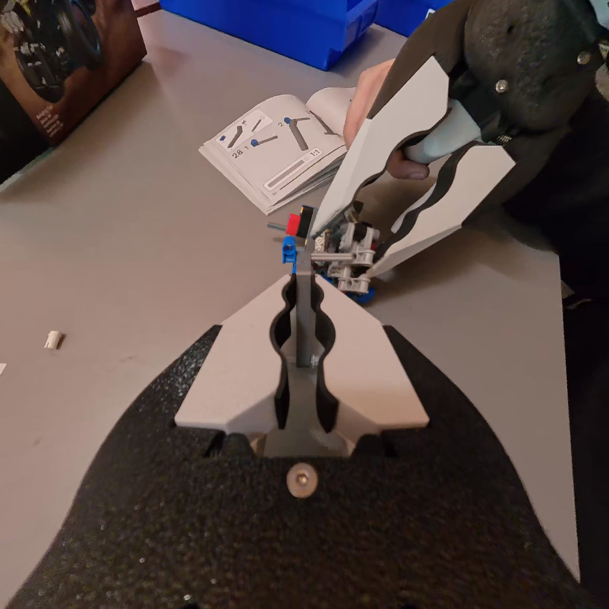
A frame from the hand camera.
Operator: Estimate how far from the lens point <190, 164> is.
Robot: 0.23 m
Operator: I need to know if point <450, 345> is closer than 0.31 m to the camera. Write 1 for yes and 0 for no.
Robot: 1
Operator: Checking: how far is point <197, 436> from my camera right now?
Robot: 0.06 m
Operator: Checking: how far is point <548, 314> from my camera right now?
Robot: 0.21 m
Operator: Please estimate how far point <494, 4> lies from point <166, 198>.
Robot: 0.23 m
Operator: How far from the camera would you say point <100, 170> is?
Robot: 0.22 m
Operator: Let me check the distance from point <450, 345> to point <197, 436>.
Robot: 0.18 m
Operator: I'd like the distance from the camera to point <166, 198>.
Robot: 0.21 m
